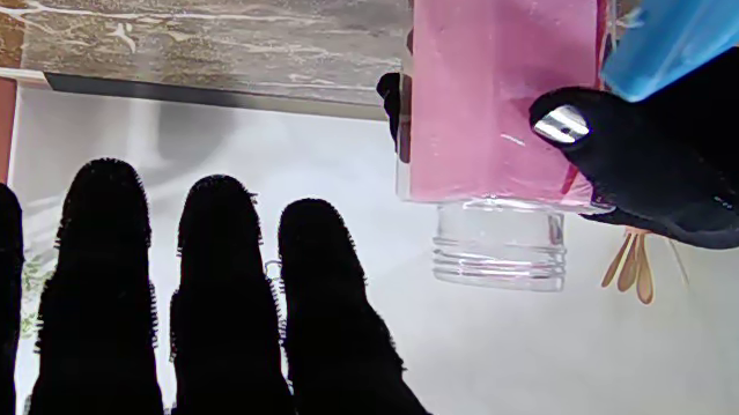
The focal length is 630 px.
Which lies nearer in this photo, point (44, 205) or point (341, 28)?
point (341, 28)

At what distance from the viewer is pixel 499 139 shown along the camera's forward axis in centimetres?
23.2

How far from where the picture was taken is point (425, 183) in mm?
252

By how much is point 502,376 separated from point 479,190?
21.21 inches

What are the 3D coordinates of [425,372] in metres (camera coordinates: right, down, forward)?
(0.053, 0.171, 0.707)

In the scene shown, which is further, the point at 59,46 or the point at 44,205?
the point at 44,205

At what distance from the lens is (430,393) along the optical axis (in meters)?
0.707

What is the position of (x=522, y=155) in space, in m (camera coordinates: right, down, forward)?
(0.051, -0.019, 0.233)

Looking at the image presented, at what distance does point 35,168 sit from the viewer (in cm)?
57.7

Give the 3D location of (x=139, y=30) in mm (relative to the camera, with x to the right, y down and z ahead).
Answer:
(-146, -113, 377)

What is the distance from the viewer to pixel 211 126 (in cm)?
64.1

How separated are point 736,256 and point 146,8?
749 millimetres

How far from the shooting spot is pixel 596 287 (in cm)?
77.4

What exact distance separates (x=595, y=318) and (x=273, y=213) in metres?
0.376

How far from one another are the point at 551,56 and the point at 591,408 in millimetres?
610

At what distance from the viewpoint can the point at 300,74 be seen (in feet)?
1.574

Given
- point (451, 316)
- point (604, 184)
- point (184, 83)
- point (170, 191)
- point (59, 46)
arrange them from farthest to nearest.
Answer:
1. point (451, 316)
2. point (170, 191)
3. point (184, 83)
4. point (59, 46)
5. point (604, 184)

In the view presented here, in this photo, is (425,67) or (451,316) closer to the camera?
(425,67)

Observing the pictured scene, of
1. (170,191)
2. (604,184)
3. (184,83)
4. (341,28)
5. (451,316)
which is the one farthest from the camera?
(451,316)

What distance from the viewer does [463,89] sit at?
0.239 metres

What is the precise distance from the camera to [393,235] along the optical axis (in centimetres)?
70.7

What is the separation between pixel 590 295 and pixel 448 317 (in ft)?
0.547

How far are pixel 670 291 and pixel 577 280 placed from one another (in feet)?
0.367
